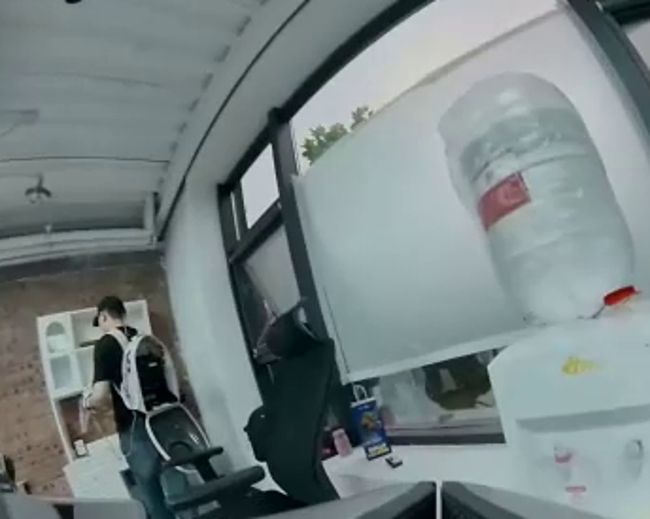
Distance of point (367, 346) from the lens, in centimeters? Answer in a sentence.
Relative to the camera, point (367, 346) sits at a depth of 146.0 centimeters.
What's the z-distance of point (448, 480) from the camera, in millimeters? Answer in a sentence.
Point (448, 480) lies at roughly 711 millimeters from the camera.
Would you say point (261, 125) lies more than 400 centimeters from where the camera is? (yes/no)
no
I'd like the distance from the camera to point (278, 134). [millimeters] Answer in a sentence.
Point (278, 134) is at a depth of 2028 millimeters.
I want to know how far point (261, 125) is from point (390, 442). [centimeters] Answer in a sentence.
distance from point (261, 125) to point (390, 442) is roughly 228.8 centimeters
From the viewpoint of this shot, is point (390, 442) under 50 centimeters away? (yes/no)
no
